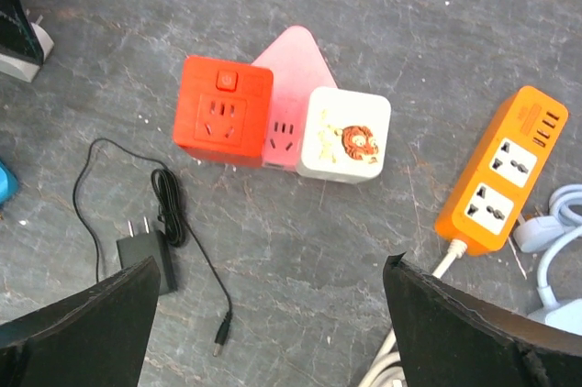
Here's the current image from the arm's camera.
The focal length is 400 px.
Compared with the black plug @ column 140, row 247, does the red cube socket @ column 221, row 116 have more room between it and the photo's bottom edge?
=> yes
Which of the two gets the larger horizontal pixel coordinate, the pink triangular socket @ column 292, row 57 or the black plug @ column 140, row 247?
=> the pink triangular socket
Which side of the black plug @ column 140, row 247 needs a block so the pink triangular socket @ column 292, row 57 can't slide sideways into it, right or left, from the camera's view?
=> right
